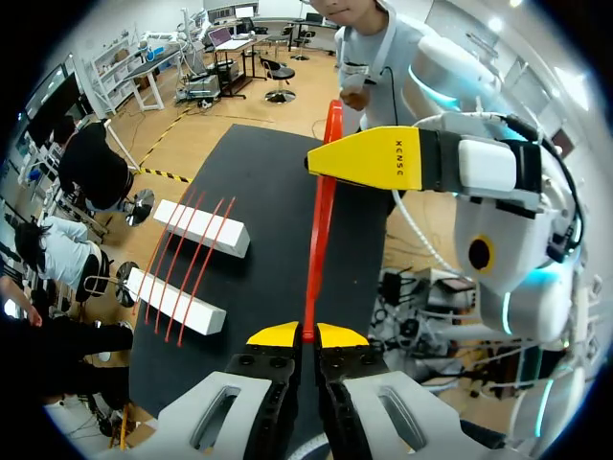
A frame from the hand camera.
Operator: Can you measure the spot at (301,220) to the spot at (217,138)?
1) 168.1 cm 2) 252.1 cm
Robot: 1) 168.1 cm
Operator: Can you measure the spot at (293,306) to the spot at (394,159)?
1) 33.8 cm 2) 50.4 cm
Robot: 2) 50.4 cm
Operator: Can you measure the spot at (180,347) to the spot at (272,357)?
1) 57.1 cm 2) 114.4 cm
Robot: 1) 57.1 cm
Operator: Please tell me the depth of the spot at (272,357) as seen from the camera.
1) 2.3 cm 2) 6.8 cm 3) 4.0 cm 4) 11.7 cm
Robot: 2) 6.8 cm
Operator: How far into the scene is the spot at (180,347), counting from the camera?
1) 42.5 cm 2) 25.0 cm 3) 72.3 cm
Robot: 1) 42.5 cm
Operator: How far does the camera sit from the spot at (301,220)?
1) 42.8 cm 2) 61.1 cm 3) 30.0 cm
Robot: 2) 61.1 cm
